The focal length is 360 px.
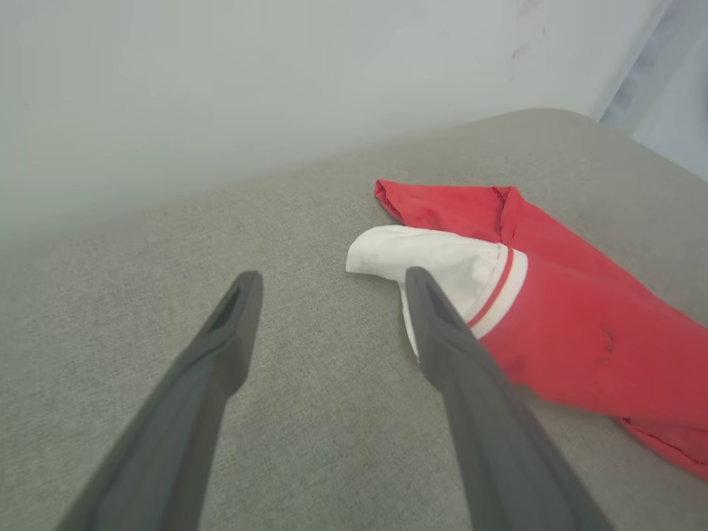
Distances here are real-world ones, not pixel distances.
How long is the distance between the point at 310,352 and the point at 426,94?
54.4 cm

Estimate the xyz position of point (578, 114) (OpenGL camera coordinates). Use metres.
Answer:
(0.362, 0.244, -0.568)

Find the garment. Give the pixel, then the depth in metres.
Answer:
(590, 324), 0.200 metres

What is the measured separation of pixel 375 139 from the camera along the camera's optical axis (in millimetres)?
625

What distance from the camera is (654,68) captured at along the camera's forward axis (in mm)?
941

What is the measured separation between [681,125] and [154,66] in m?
1.27

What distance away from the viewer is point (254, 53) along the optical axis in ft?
1.41

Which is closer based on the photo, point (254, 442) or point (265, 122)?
point (254, 442)

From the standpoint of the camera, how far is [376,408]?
21.7 centimetres

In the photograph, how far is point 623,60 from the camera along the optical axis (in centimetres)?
91.9

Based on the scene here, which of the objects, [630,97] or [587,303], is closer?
[587,303]

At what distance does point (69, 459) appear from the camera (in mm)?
186

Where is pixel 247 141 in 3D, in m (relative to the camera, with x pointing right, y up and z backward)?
(-0.152, 0.176, -0.503)

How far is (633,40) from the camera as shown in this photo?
0.86 meters

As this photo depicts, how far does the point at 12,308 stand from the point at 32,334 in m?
0.04

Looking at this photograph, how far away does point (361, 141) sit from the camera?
613 mm

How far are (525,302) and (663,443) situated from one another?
0.12 m

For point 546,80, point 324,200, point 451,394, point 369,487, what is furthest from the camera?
point 546,80
